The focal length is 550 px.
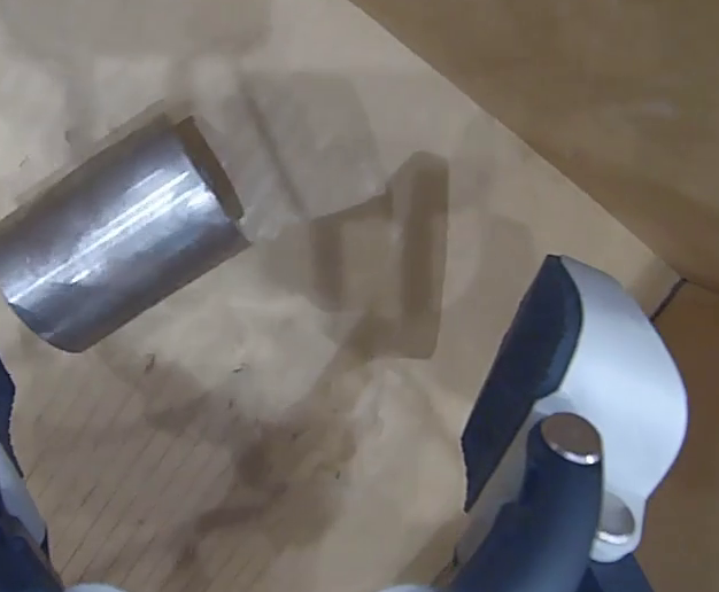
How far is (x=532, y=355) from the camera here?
9.7cm

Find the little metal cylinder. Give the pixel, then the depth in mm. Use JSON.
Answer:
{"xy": [115, 234], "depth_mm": 112}

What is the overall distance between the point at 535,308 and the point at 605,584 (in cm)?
4.1

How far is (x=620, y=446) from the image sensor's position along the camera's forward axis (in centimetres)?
9.0

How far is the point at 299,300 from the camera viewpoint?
0.17m

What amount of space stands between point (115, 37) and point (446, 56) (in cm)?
8.6

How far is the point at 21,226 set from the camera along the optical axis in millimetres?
112

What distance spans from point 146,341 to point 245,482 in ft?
0.19

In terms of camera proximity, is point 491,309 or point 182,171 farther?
point 491,309

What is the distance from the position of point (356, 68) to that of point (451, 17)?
0.04 metres

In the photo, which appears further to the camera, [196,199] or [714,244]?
[714,244]

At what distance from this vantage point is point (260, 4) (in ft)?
0.45

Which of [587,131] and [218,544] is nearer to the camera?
[587,131]

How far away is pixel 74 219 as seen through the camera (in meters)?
0.11

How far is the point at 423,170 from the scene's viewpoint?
164 millimetres

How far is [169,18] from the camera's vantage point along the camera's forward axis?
13.2 centimetres

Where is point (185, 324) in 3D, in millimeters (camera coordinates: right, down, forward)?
(-53, 11, 162)

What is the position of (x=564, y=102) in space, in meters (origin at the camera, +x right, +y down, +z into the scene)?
(0.045, -0.041, 0.125)
